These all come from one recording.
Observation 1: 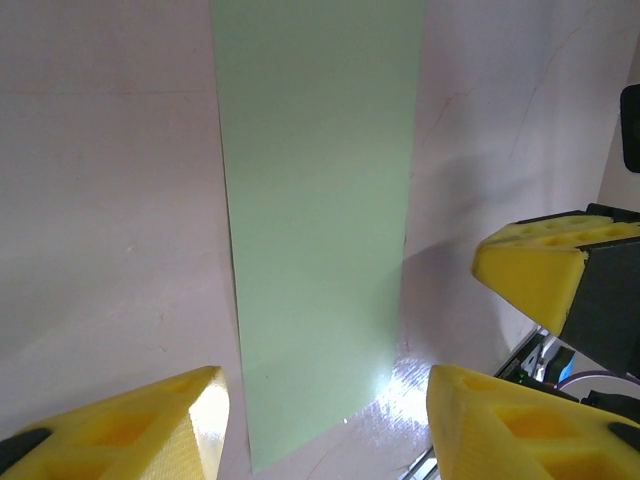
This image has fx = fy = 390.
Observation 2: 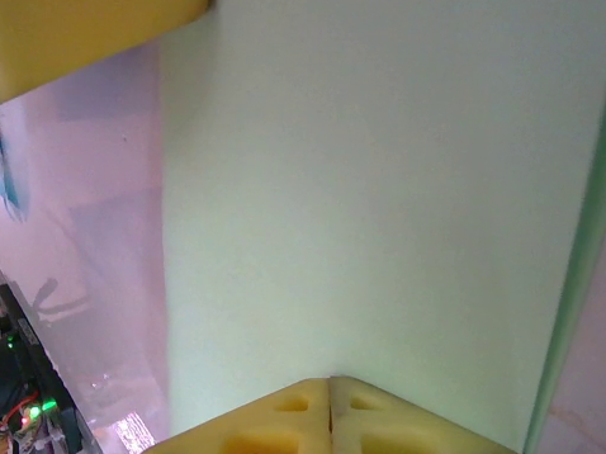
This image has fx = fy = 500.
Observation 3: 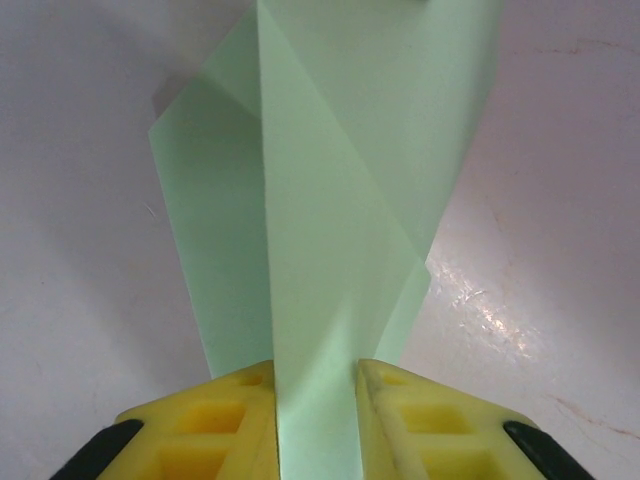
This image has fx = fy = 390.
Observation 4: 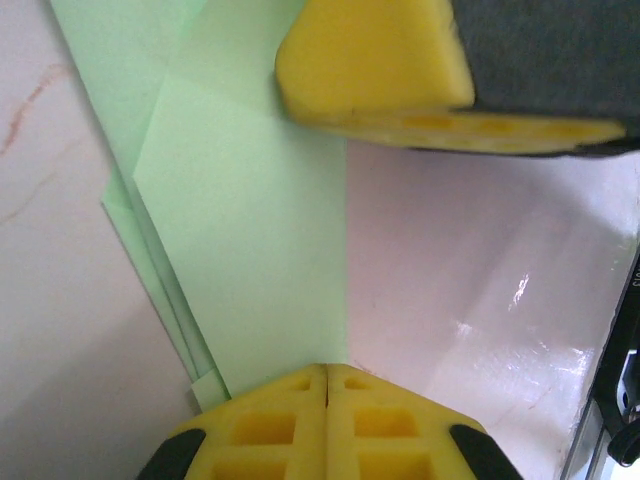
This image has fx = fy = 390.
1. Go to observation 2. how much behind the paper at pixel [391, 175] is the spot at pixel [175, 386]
approx. 10.1 cm
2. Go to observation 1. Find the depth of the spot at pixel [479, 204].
approx. 26.3 cm
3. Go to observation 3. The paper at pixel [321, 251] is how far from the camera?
approx. 12.1 cm
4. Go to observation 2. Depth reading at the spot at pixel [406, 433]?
approx. 7.1 cm
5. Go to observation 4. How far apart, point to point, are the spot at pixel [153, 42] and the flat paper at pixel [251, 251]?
approx. 4.3 cm
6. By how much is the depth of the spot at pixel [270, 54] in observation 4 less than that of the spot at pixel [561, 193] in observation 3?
6.8 cm
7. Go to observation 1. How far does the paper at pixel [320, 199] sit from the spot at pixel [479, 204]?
approx. 15.0 cm
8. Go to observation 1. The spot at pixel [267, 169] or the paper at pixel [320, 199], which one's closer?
the spot at pixel [267, 169]
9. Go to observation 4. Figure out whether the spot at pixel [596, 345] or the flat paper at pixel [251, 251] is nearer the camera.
the flat paper at pixel [251, 251]
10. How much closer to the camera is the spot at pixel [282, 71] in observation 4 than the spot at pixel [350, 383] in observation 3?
3.8 cm
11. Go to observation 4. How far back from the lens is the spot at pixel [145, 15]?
approx. 6.9 cm
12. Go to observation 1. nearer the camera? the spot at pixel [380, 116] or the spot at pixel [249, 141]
the spot at pixel [249, 141]
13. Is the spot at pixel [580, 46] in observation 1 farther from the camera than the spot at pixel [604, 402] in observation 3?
yes
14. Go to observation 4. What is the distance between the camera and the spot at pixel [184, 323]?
approx. 7.5 cm
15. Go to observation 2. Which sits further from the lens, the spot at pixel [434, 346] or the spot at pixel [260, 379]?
the spot at pixel [260, 379]
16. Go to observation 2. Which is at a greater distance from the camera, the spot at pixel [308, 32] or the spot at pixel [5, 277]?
the spot at pixel [5, 277]
